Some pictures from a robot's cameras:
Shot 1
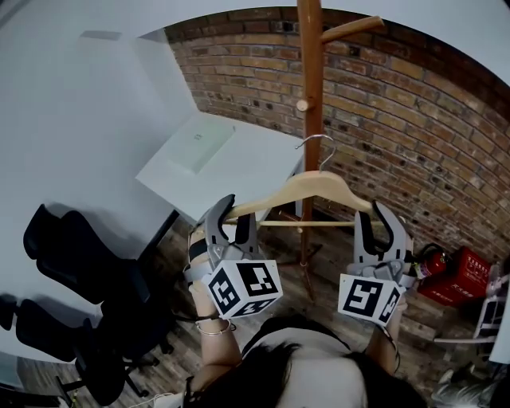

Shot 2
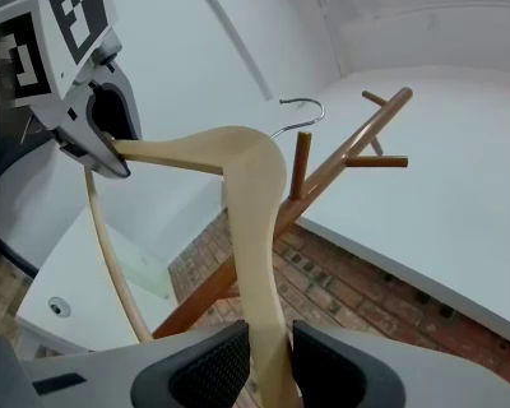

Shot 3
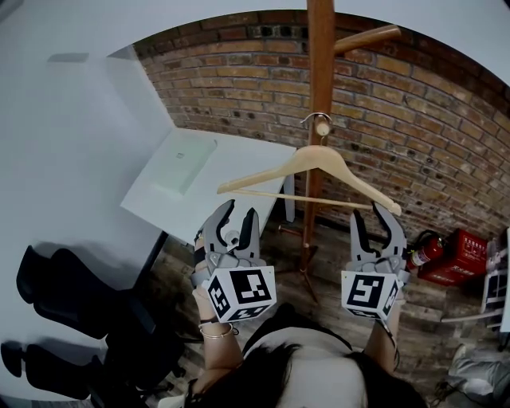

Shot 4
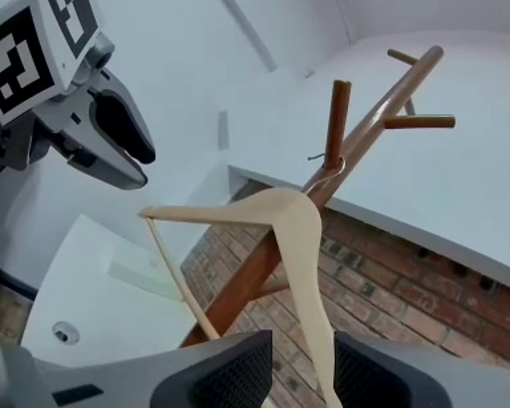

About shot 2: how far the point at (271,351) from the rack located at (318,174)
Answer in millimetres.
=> 231 millimeters
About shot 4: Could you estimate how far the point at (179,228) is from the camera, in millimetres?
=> 1142 millimeters
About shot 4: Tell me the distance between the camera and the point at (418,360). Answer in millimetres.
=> 45 millimeters
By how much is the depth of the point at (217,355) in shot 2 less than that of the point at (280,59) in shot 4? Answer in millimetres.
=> 1125 millimeters
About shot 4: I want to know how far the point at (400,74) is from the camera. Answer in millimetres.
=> 745 millimeters
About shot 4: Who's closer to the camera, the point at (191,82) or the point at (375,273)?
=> The point at (375,273)
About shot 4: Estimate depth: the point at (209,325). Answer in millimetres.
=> 176 millimeters
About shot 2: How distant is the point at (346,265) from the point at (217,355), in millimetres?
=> 603 millimeters
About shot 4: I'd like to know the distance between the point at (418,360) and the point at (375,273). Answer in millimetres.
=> 519 millimeters
